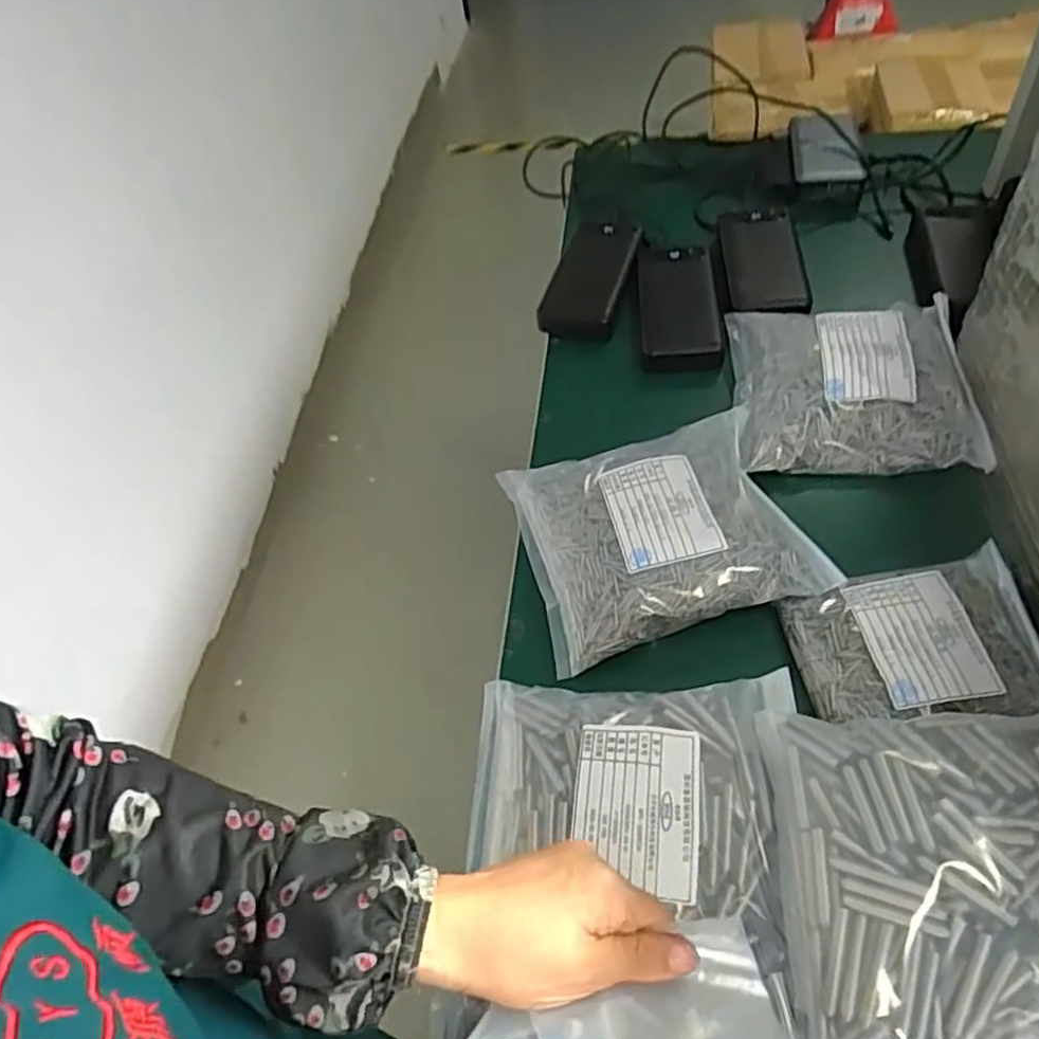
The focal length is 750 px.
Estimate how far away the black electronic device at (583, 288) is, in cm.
73.7
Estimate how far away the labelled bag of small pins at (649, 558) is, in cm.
54.2
